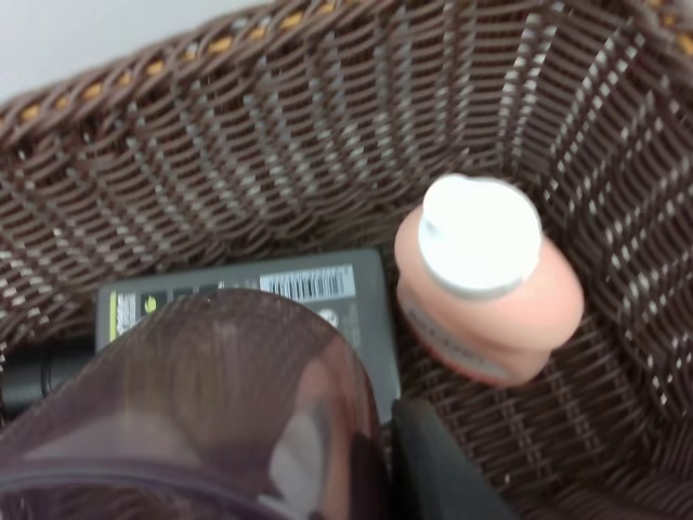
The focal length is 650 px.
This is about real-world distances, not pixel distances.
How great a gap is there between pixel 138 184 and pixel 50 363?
7.0 cm

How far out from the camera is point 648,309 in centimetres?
23.1

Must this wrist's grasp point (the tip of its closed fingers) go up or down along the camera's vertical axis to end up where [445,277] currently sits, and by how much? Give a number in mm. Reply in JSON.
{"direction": "up", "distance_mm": 27}

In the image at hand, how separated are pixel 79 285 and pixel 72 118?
84mm

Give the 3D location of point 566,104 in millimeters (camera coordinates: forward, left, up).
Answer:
(238, -77, 58)

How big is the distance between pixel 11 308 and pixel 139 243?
5.8 cm

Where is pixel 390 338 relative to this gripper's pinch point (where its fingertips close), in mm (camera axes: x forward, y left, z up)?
(94, -9, 6)

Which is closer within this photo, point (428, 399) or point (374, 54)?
point (374, 54)

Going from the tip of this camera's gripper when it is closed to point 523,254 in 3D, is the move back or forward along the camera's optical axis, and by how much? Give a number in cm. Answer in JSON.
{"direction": "forward", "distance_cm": 2.6}

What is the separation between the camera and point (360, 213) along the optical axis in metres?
0.271

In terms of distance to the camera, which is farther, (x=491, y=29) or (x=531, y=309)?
(x=491, y=29)

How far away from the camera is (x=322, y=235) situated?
0.893 ft

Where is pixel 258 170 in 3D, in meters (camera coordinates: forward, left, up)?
(0.242, 0.035, 0.035)

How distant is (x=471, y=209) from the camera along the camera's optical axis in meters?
0.147

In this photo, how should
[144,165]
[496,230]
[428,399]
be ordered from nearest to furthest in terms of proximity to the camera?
[496,230], [144,165], [428,399]

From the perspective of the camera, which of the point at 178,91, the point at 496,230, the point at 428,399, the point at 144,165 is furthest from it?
the point at 428,399

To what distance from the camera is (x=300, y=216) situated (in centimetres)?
26.4

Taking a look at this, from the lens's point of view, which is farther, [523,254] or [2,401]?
[2,401]

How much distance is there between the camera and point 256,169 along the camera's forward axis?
0.242 meters

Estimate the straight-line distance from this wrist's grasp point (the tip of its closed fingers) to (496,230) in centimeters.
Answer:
5.3

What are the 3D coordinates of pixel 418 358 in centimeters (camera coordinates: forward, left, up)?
(25.3, -2.5, -3.6)

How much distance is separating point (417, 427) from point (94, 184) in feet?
0.539

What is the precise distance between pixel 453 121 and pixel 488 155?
27 millimetres

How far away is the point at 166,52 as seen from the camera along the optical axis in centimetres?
20.3

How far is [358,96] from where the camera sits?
0.755ft

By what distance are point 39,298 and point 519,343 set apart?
0.191m

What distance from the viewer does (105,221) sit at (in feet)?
0.790
